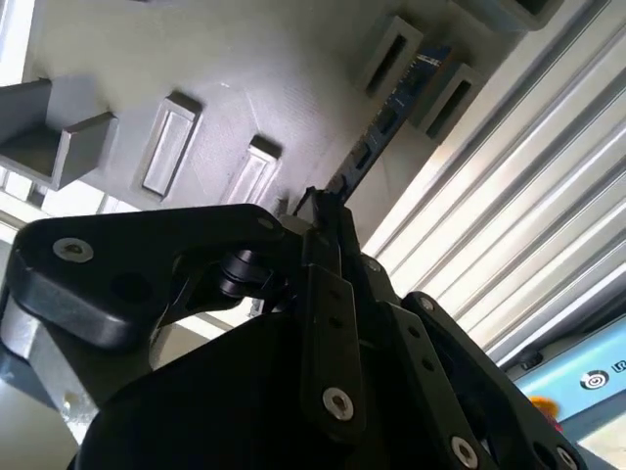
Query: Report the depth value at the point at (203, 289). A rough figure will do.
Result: 10 cm or so.
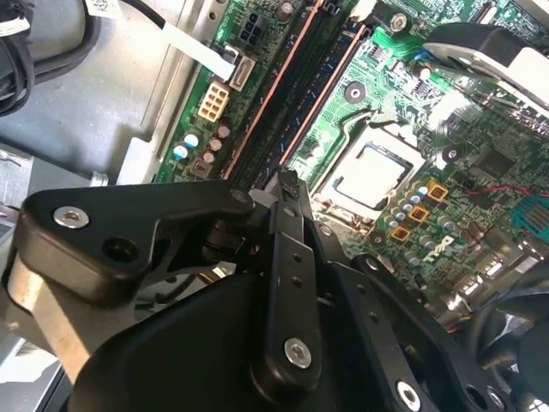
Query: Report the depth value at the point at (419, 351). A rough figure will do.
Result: 9 cm or so.
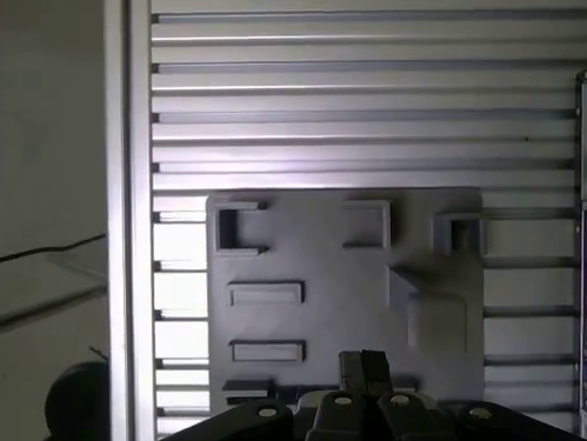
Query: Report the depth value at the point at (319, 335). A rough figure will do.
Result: 36 cm or so.
